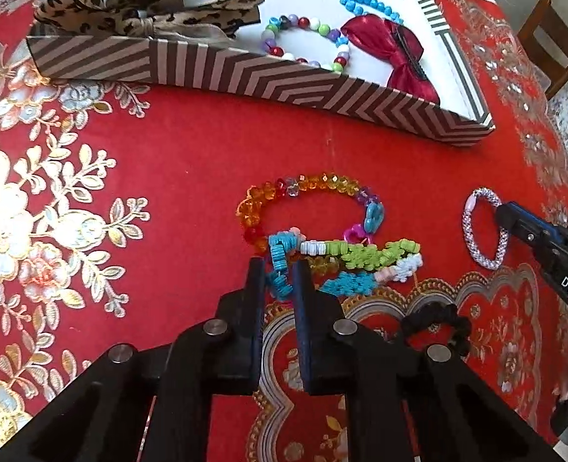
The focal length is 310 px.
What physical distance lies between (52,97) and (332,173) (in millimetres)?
174

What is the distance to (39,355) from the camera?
0.10 m

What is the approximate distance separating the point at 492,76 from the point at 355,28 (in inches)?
9.94

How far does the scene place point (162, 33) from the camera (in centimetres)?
14.3

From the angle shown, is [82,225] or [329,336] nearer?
[329,336]

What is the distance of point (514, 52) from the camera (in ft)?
1.18

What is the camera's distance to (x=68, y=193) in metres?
0.12

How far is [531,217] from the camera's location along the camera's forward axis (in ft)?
0.57

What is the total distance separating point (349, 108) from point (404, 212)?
75 mm

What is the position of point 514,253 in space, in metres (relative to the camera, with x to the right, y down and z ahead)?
(0.207, 0.027, 0.219)

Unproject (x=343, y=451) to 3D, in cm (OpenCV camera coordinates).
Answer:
(3.3, 12.3, 13.6)

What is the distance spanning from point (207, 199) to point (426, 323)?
0.14 metres

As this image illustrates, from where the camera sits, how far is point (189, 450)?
43 mm

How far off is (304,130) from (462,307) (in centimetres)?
16.1

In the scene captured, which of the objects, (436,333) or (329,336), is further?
(436,333)

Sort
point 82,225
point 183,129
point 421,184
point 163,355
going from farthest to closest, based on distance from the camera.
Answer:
1. point 421,184
2. point 183,129
3. point 82,225
4. point 163,355

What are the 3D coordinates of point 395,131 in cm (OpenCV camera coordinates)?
(8.0, -7.0, 20.1)

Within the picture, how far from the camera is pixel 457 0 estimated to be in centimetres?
31.7

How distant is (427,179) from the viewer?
0.20m

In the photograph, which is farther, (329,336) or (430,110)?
(430,110)

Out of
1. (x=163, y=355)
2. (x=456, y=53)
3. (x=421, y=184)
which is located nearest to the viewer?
(x=163, y=355)

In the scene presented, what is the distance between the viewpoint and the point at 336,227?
0.543 ft

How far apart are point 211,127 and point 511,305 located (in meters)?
0.27
